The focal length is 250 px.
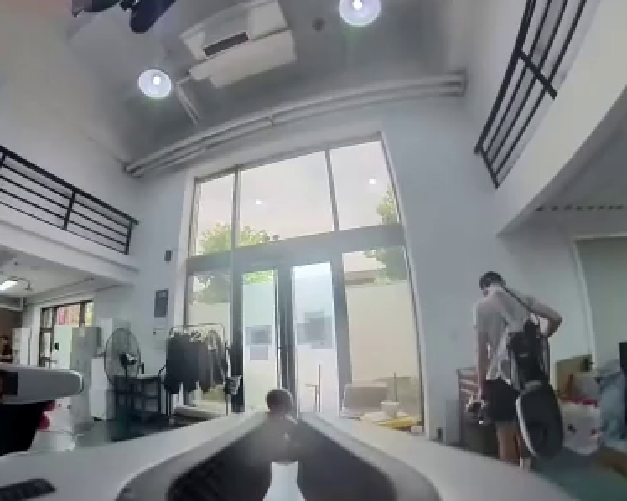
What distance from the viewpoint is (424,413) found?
2.462 meters

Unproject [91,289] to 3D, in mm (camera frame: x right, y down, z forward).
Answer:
(-4644, 657, 4090)

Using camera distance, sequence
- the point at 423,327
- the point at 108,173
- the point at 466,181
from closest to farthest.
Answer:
the point at 423,327
the point at 466,181
the point at 108,173

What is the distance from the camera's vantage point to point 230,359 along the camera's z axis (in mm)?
3279

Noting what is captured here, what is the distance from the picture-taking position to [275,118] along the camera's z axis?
392.4 centimetres

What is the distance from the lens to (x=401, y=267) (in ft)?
10.815

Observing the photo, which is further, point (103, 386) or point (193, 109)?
point (193, 109)

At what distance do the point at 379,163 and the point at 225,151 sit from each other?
265.6 centimetres

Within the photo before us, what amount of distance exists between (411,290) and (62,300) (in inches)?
293.40

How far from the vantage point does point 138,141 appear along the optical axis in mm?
4571

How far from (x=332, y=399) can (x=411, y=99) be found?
464.1 centimetres

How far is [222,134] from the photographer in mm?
4079

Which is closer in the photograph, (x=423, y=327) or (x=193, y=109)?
(x=423, y=327)

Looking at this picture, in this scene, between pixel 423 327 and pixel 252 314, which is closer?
pixel 423 327

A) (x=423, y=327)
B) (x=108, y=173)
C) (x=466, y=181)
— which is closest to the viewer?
(x=423, y=327)

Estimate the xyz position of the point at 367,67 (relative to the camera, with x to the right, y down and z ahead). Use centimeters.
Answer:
(98.5, -318.8, 400.8)

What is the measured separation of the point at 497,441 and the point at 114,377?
4.962 meters

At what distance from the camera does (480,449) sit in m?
1.561

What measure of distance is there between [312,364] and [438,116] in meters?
4.139

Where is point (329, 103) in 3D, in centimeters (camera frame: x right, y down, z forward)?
(27.5, -228.8, 374.0)

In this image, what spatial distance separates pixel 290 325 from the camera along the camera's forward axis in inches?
131.86

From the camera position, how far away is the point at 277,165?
14.397 ft

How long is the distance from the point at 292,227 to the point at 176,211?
215.6 centimetres
